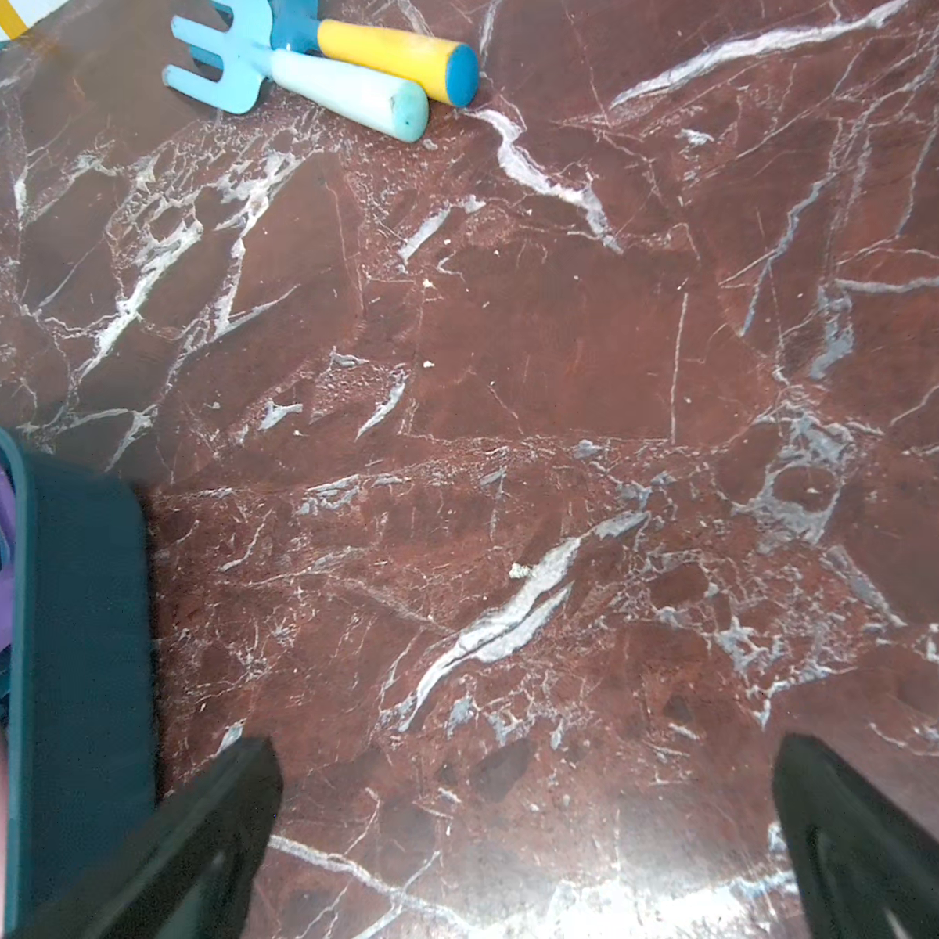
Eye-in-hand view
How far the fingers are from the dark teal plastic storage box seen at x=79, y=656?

The distance from the fingertips to the dark teal plastic storage box seen at x=79, y=656 is 21.8 cm.

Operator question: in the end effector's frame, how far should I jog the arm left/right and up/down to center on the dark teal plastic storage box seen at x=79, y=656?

To line the gripper up with the dark teal plastic storage box seen at x=79, y=656 in its own frame, it should move 18.1 cm left and 7.4 cm down.

